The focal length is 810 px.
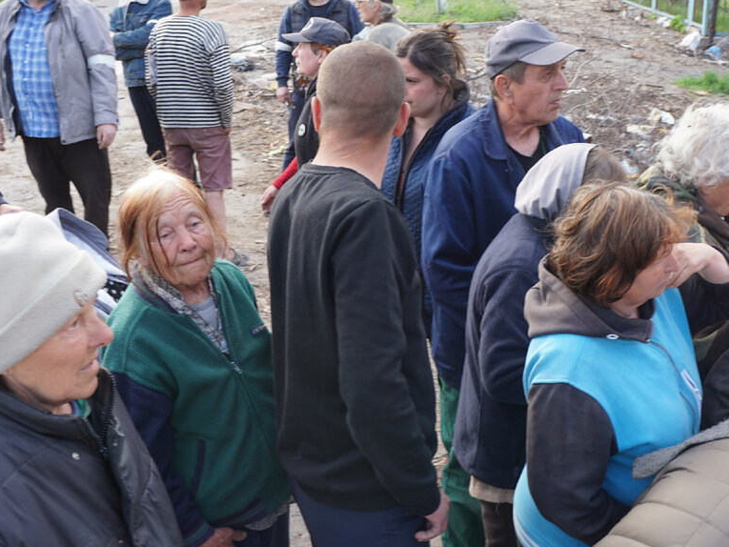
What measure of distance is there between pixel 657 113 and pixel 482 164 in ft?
19.9

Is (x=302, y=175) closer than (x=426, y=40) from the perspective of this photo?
Yes

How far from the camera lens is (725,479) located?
1524 millimetres

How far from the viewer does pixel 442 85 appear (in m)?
3.55

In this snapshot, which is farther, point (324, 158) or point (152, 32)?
point (152, 32)

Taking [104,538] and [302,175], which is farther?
[302,175]

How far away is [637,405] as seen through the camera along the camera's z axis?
184cm

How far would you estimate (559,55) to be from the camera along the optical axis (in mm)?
3000

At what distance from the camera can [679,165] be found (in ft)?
8.62

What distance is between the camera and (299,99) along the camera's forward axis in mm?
5640

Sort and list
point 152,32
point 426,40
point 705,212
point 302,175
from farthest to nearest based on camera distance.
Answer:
point 152,32, point 426,40, point 705,212, point 302,175

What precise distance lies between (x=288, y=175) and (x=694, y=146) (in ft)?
8.13

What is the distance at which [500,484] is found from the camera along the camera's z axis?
2443 mm

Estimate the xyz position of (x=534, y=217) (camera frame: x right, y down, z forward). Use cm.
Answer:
(49, -16, 232)

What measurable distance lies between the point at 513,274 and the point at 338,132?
24.5 inches

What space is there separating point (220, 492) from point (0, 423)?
86 centimetres

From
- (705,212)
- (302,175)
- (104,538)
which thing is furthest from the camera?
(705,212)

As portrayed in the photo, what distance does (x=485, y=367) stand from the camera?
2.30m

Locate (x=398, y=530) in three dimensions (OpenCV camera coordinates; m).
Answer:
(0.09, 0.68, 2.12)

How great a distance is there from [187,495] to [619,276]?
1.31 metres

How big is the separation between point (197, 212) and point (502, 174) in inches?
47.7

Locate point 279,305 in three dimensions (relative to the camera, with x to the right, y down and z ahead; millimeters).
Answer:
(-220, 85, 2157)

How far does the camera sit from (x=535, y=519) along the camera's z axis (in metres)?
2.09
